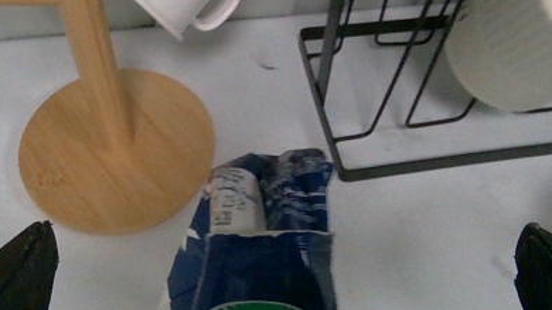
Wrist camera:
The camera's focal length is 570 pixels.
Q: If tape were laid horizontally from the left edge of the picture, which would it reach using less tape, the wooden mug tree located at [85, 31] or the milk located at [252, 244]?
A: the wooden mug tree
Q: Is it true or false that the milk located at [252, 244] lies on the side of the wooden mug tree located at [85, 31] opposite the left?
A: true
